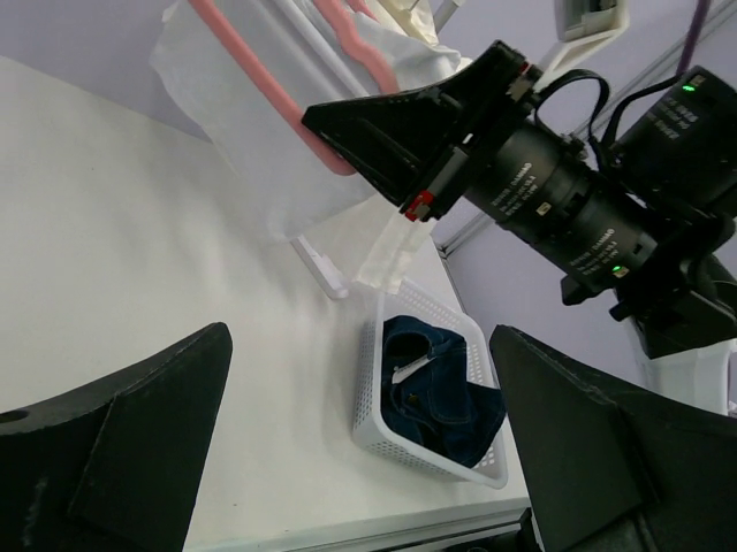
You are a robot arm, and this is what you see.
Seen from the camera, the spot at pixel [129, 413] lies at a depth of 86 mm.
Seen from the camera, the spot at pixel [271, 307] lies at a depth of 722 mm.
Seen from the camera, the spot at pixel [507, 62] lies at a depth of 216 mm.
Seen from the camera, the spot at pixel [448, 366] lies at a depth of 686 mm.
Seen from the camera, the spot at pixel [15, 283] lies at a depth of 496 mm.
